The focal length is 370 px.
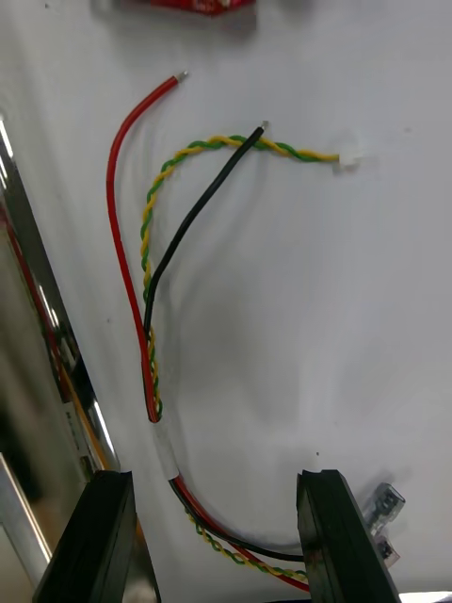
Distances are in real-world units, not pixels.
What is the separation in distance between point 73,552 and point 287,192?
0.309 feet

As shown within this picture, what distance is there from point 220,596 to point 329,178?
16.1 centimetres

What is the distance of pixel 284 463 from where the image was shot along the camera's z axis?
12.4 cm

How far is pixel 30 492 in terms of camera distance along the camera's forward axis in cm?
10.0

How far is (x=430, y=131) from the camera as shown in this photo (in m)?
0.088

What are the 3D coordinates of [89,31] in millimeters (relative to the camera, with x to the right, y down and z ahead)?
(-30, -63, 86)

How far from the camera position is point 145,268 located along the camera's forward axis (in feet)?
0.340

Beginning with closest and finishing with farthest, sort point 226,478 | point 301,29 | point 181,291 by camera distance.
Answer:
point 301,29
point 181,291
point 226,478

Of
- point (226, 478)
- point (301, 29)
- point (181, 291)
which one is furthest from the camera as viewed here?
point (226, 478)

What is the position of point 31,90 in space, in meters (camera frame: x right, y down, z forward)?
(-0.046, -0.052, 0.091)

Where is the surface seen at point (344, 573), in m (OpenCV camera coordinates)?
(0.024, 0.052, 0.070)

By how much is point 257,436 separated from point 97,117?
0.104m

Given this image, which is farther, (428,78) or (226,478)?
(226,478)

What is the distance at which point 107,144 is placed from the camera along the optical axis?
9.4cm

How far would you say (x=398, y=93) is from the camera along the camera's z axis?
0.282 feet

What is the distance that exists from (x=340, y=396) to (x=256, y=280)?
4.5 cm

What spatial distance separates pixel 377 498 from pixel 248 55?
0.139 m

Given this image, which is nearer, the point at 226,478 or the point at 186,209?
the point at 186,209

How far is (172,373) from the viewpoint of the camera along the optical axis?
11.5cm

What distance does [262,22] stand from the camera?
83 millimetres

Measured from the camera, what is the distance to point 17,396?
98 mm

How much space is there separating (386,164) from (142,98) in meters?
0.062
